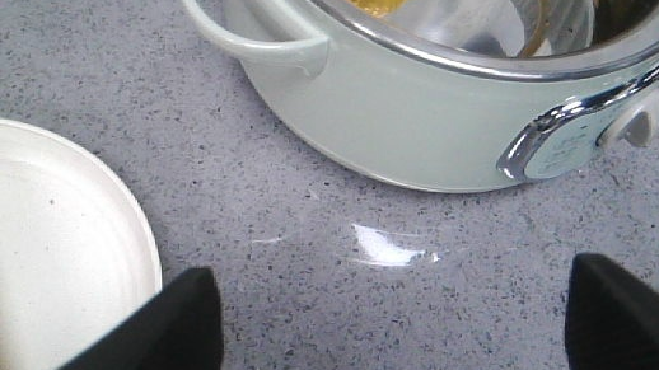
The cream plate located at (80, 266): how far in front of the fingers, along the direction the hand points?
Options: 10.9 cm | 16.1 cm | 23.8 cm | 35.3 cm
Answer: 16.1 cm
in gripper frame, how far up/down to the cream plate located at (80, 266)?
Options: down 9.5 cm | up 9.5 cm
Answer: down 9.5 cm
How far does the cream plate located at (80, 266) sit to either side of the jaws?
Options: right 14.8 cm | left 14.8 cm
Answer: left 14.8 cm
